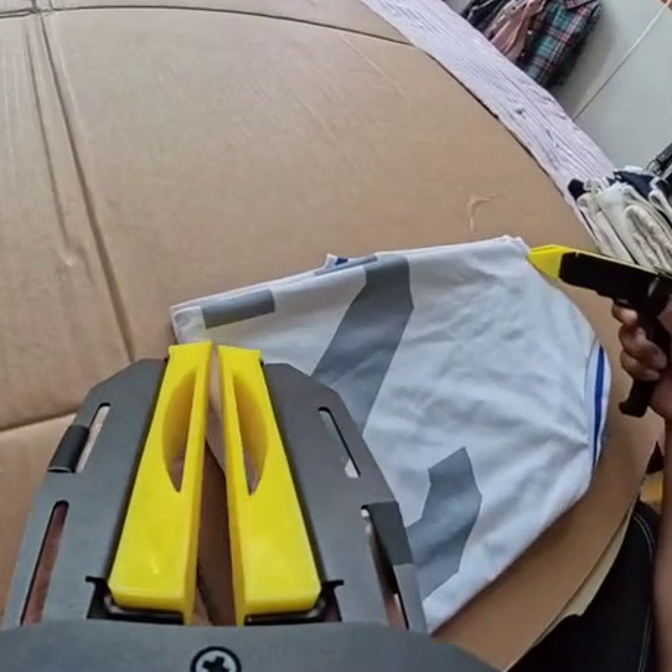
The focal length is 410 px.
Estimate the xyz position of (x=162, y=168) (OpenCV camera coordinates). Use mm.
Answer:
(-141, -147, 314)

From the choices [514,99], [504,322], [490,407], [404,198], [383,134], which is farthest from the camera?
[514,99]

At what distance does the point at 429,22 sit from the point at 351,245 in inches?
51.84

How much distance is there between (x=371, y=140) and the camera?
49.2 centimetres

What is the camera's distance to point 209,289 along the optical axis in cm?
27.8

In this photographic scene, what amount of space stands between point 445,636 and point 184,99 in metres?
0.536

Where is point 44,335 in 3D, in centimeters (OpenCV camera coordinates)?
(-17.3, -0.2, 20.6)

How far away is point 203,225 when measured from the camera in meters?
0.303

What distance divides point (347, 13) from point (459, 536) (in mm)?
995

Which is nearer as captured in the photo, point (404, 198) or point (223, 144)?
point (223, 144)

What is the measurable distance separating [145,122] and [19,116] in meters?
0.123

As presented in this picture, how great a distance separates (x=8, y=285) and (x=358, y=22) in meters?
0.916

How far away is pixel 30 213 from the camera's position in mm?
235

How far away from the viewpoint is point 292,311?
0.881 feet

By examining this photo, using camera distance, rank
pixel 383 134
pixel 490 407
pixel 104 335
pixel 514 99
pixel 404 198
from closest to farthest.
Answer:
pixel 104 335
pixel 490 407
pixel 404 198
pixel 383 134
pixel 514 99

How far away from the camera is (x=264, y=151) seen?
385 mm

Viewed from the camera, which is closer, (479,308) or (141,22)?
(479,308)

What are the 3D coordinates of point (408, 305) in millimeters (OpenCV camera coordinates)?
(57, -23, 326)

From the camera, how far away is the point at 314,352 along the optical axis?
270 millimetres

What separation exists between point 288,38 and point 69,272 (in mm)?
565

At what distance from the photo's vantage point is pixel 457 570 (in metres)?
0.273

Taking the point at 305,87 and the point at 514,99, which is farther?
the point at 514,99

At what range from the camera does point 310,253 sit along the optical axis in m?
0.343
